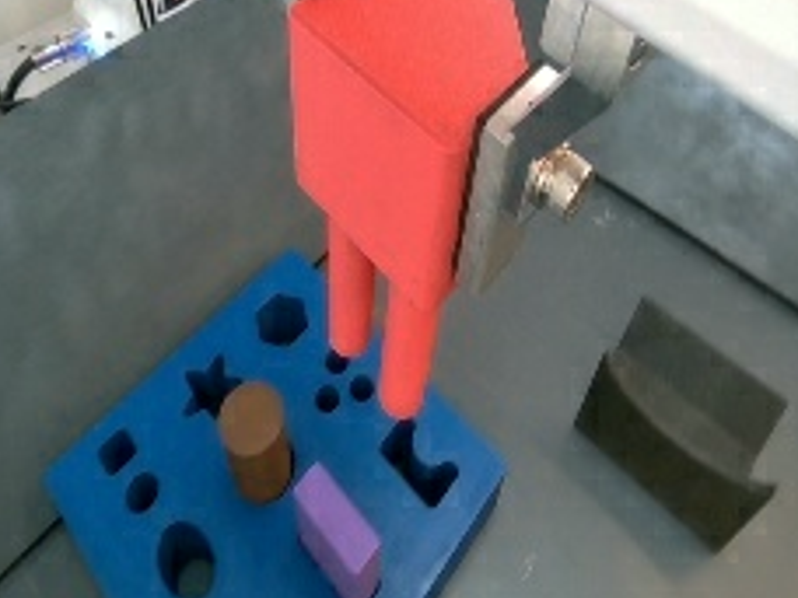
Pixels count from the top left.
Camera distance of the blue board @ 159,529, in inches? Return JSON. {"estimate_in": 14.1}
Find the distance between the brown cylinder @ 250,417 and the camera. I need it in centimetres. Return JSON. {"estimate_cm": 34.1}
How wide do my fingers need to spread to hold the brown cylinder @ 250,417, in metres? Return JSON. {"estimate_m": 0.035}
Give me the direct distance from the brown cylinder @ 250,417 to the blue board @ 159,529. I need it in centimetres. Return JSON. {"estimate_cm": 8.7}
